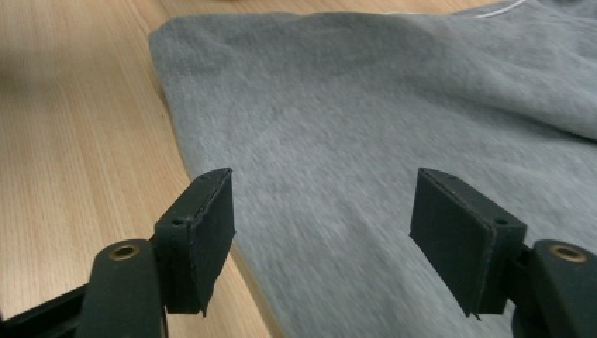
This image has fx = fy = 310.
### Depth of the point at (411, 318) from the viewer? Give it in m. Answer in JSON.
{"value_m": 0.128}

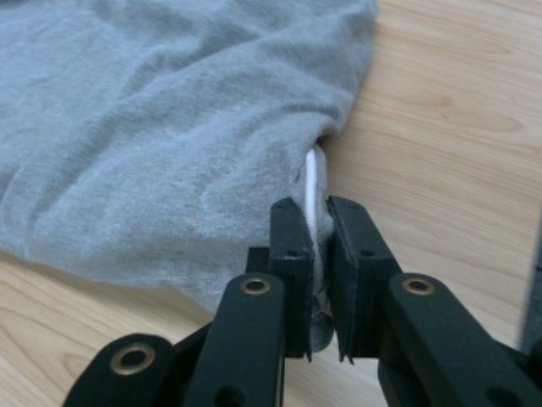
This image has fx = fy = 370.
### Depth of the point at (388, 68) from the viewer? Give it in m. Answer in JSON.
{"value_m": 0.243}

